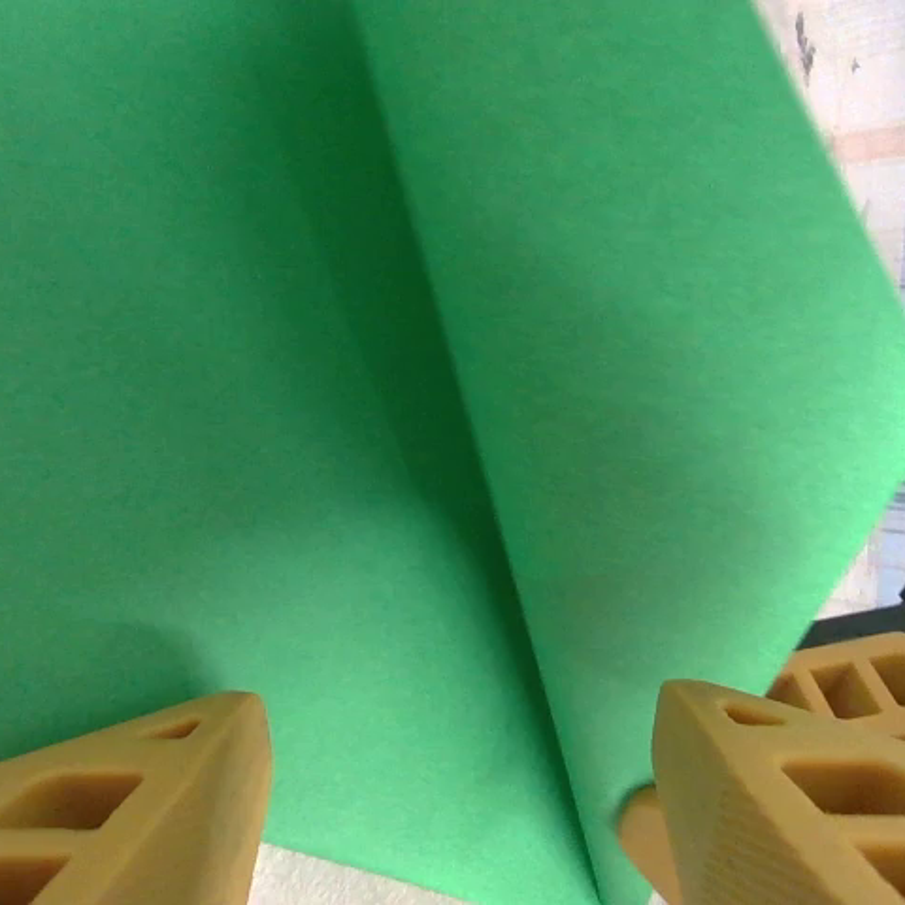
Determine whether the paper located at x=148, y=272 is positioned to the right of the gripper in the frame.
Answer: No
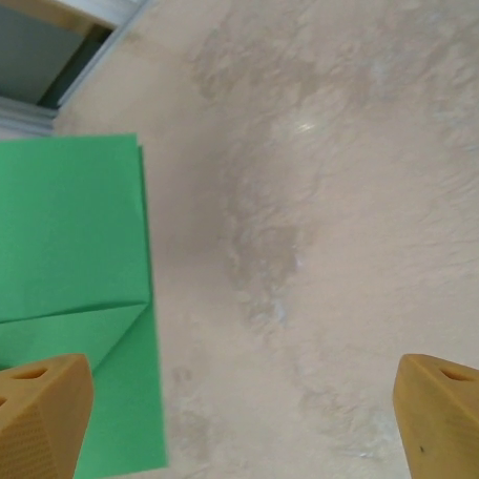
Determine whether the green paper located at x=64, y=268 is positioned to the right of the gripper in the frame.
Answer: No
